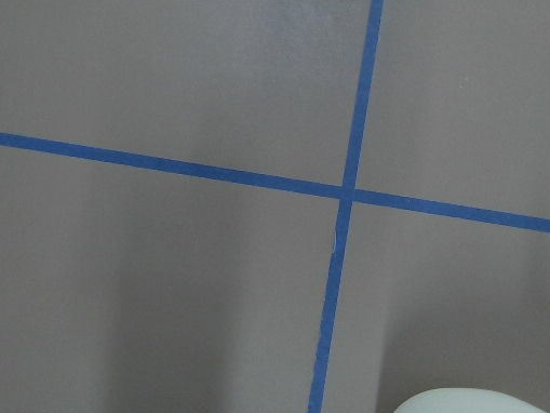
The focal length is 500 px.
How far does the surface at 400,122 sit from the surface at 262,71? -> Estimated: 11.5 centimeters.
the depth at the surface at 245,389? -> Close to 37.5 centimeters.
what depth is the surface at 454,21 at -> The depth is 39.9 centimeters.
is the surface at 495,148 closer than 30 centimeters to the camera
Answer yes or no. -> no
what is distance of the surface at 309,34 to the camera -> Maybe 39.7 centimeters.
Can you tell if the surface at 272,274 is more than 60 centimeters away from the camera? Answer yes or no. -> no
